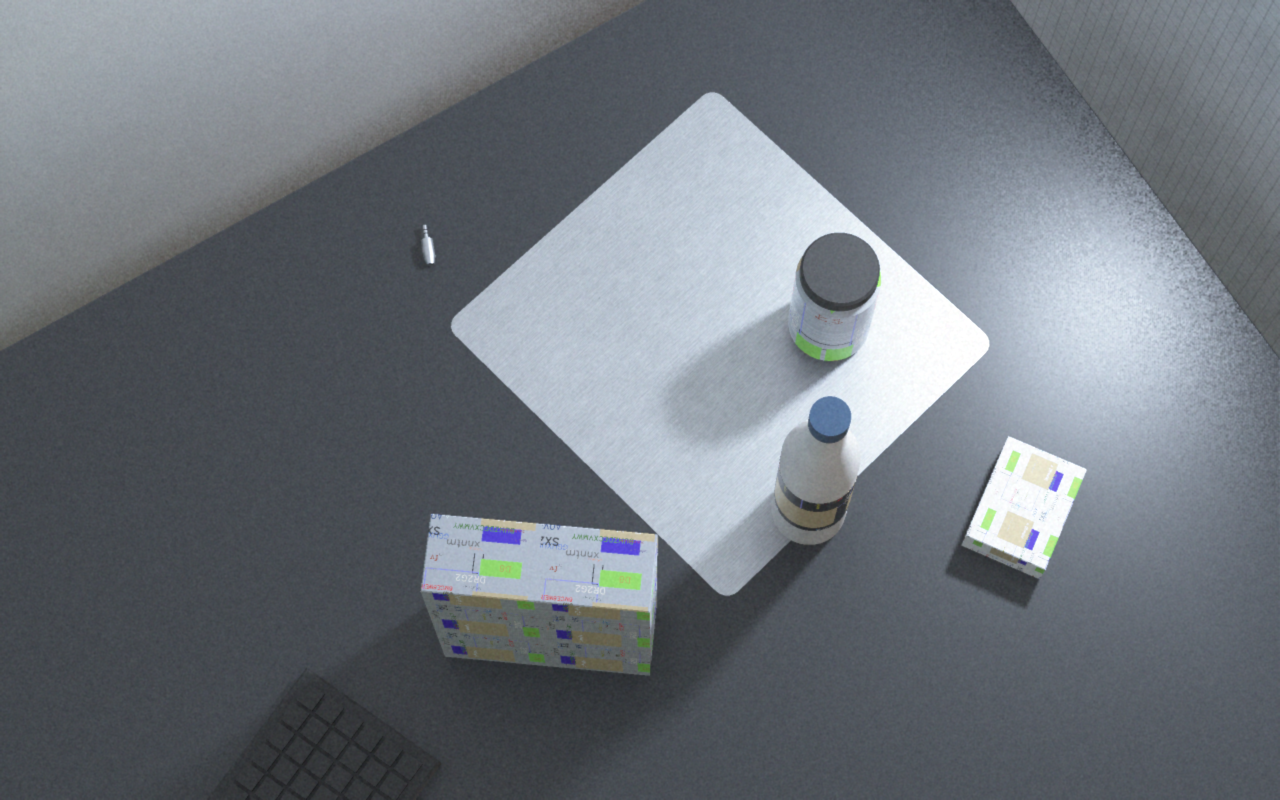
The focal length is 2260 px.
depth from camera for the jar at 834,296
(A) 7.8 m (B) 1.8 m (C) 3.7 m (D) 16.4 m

(B) 1.8 m

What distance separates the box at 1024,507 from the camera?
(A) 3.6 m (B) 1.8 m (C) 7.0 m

(B) 1.8 m

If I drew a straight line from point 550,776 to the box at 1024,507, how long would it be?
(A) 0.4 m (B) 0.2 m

(A) 0.4 m

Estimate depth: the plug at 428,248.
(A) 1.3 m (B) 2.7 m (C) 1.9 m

(C) 1.9 m

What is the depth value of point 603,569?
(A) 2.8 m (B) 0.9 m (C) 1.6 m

(C) 1.6 m

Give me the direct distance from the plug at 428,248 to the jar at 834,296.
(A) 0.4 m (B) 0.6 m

(A) 0.4 m

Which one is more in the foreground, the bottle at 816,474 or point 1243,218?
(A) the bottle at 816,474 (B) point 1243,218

(A) the bottle at 816,474

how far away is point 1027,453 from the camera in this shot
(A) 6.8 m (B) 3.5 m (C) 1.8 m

(C) 1.8 m

